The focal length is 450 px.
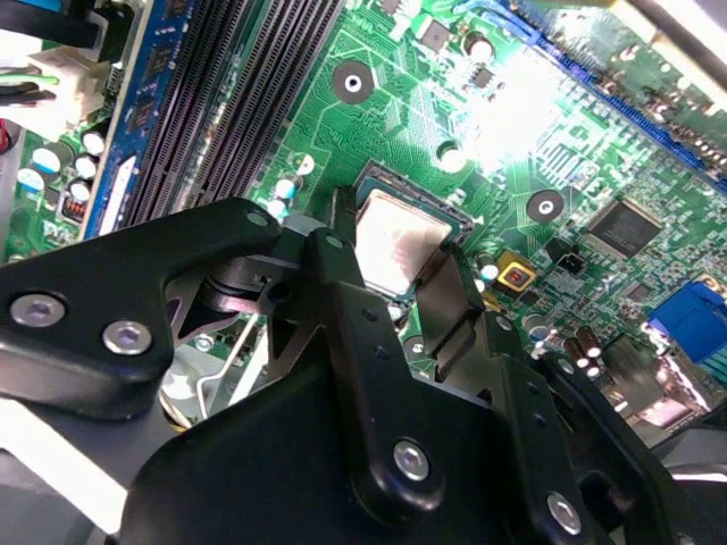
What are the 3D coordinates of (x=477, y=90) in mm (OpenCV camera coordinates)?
(34, -53, 131)

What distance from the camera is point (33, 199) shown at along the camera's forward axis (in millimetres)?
152

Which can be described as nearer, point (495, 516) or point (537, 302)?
point (495, 516)

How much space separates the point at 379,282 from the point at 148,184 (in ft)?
0.274

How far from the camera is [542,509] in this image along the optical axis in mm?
67

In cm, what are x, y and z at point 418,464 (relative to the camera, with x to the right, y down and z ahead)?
(0.8, 2.7, 6.3)

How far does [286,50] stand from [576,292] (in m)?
0.132

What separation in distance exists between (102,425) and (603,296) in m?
0.169

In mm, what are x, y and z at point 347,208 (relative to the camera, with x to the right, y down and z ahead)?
(-5, -19, 138)

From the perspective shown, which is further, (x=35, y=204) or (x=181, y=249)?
(x=35, y=204)

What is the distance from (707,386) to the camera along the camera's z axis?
15.9 centimetres

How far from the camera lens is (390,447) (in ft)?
0.206

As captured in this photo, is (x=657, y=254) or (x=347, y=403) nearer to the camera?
(x=347, y=403)

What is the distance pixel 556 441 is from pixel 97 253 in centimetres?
8.9

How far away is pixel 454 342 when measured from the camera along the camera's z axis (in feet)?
0.419

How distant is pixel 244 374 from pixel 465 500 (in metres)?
0.130

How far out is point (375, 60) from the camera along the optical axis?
0.416 feet

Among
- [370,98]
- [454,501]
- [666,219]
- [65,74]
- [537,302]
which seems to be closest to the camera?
[454,501]

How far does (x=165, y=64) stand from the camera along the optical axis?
11.5 cm

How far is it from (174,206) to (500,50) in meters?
0.110

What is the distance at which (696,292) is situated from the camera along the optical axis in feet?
0.539

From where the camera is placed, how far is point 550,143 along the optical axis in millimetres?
139

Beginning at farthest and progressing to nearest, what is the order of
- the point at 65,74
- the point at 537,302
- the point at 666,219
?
the point at 537,302 > the point at 666,219 > the point at 65,74
